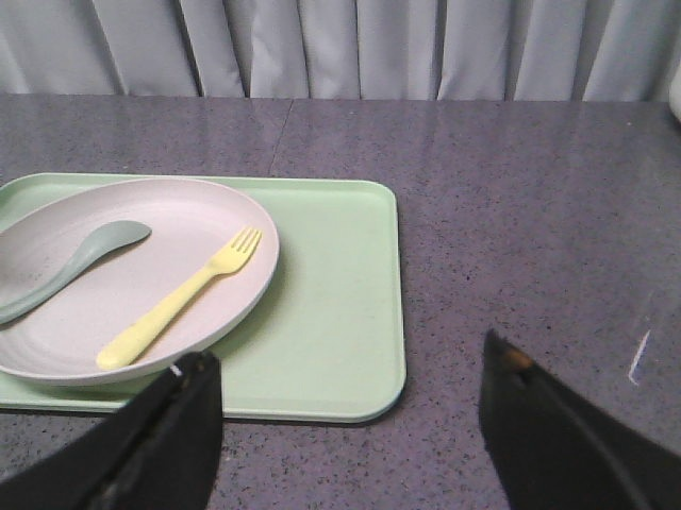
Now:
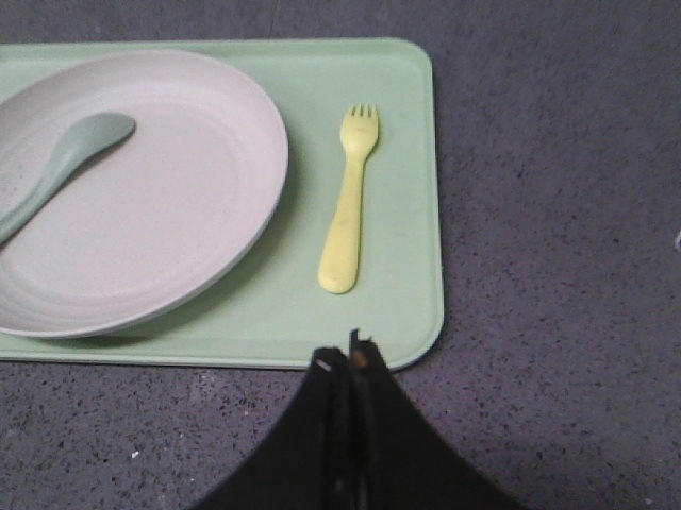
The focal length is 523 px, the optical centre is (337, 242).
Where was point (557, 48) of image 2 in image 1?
[495, 193]
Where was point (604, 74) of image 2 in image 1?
[533, 211]
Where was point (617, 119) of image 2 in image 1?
[544, 242]
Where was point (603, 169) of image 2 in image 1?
[535, 276]
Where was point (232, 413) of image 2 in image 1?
hidden
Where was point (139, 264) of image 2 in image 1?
[142, 335]
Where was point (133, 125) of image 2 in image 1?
[149, 231]
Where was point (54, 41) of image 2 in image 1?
[87, 173]
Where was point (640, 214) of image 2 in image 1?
[566, 309]
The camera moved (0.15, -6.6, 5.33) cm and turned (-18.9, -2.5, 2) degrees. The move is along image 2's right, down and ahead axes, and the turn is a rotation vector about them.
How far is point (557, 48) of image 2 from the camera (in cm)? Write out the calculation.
Match in image 1: (495, 193)
Lens distortion: small
Corrected for the turn = (495, 193) rotated by (18.9, 2.5, -2) degrees = (532, -3)
Parallax in y = -3 - 48 = -51 px
Pixels from centre = -3 - 242 = -245 px
Depth = (focal length · move down - pixels from centre · move ahead) / parallax = (523 · (-6.6) - (-245) · 5.33) / (-51) = (-3451.8 - (-1305.85)) / (-51) = -2145.95 / (-51) = 42.1 cm
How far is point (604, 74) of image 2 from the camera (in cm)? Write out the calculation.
Match in image 1: (533, 211)
Lens distortion: small
Corrected for the turn = (533, 211) rotated by (18.9, 2.5, -2) degrees = (573, 17)
Parallax in y = 17 - 74 = -57 px
Pixels from centre = 17 - 242 = -225 px
Depth = (focal length · move down - pixels from centre · move ahead) / parallax = (523 · (-6.6) - (-225) · 5.33) / (-57) = (-3451.8 - (-1199.25)) / (-57) = -2252.55 / (-57) = 39.5 cm
